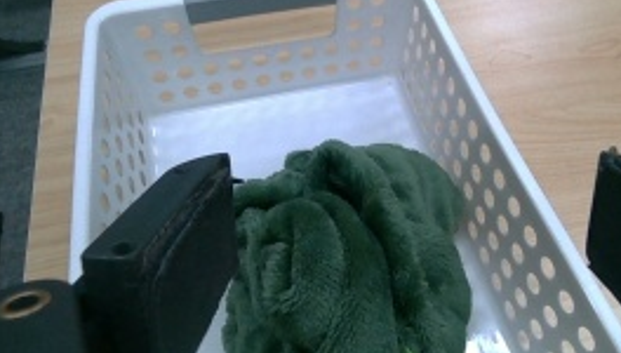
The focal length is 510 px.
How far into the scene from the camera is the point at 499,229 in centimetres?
21.9

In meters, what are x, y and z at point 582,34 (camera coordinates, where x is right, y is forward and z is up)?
(0.198, 0.350, 0.104)

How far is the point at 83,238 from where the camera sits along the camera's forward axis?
185 mm

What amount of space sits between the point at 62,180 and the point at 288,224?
179 mm

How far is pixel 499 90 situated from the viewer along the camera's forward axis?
0.32 meters

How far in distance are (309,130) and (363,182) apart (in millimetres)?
118

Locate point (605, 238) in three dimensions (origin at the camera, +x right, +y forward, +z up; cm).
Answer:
(5.5, 9.0, -1.2)

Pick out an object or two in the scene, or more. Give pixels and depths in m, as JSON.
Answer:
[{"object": "green cloth", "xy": [351, 274], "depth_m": 0.153}]

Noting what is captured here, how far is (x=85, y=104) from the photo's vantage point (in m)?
0.22

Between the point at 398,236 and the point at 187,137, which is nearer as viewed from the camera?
the point at 398,236

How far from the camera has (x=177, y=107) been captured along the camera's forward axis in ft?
1.01

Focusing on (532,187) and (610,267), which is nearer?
(610,267)

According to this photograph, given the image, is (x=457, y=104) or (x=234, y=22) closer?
(x=457, y=104)

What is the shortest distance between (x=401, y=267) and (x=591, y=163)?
0.588 ft

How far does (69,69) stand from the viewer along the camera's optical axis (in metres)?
0.34

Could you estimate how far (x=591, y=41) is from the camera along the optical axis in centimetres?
34.5

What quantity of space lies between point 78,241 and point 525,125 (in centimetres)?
25.0

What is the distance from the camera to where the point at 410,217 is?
22.0 centimetres
